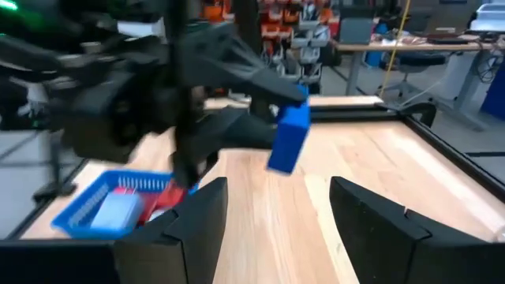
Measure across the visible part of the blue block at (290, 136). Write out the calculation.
Actual span ≈ 1.7 cm
Edge pixels: (276, 133), (304, 139)
Span in pixels = sqrt((304 - 276)^2 + (139 - 133)^2) = 29 px
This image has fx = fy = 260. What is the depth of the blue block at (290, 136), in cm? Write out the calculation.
Distance from the camera = focal length * actual span / span in pixels = 260 * 1.7 / 29 = 15.2 cm
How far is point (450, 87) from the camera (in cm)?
267.6
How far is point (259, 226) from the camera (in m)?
0.360
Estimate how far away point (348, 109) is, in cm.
67.9
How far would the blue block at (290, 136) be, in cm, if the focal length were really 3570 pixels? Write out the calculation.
Distance from the camera = focal length * actual span / span in pixels = 3570 * 1.7 / 29 = 209.3 cm
